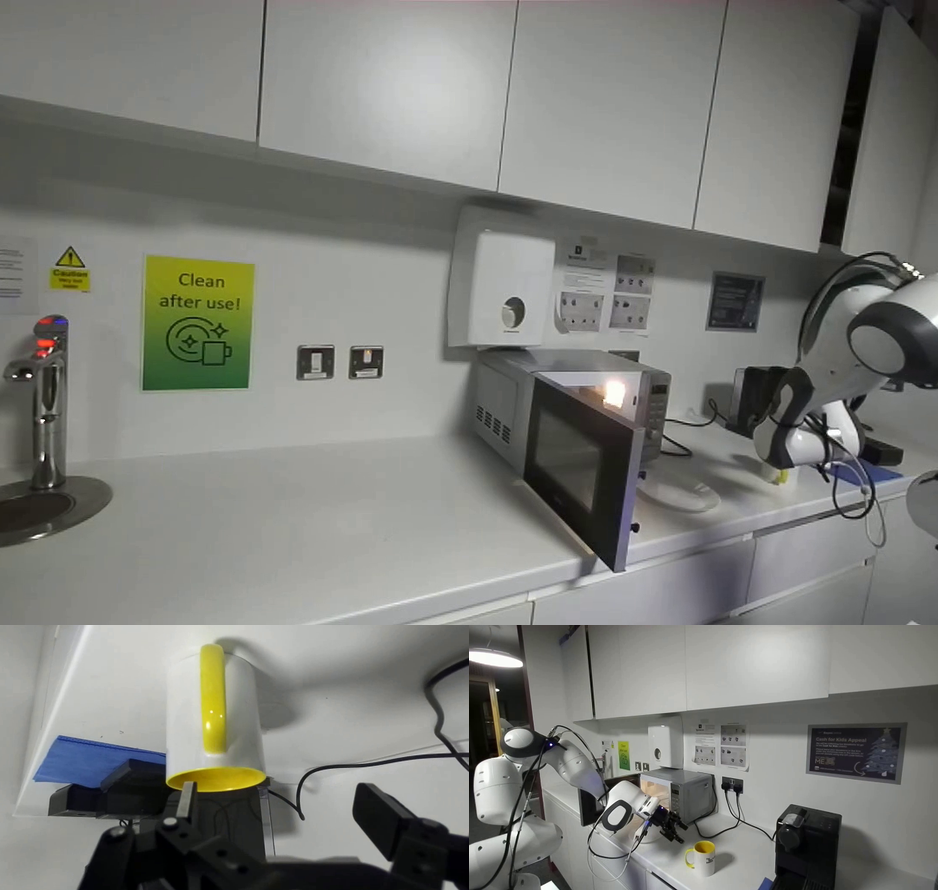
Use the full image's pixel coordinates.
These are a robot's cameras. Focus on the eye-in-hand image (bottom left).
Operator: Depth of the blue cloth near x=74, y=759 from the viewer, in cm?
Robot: 43.6 centimeters.
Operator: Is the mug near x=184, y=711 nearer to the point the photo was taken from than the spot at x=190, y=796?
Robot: No.
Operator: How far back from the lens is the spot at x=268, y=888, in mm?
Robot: 75 millimeters.
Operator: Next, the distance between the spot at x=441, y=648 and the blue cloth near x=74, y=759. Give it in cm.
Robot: 47.0 centimeters.
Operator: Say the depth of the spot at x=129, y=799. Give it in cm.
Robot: 53.3 centimeters.
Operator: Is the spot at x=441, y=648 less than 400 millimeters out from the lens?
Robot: Yes.
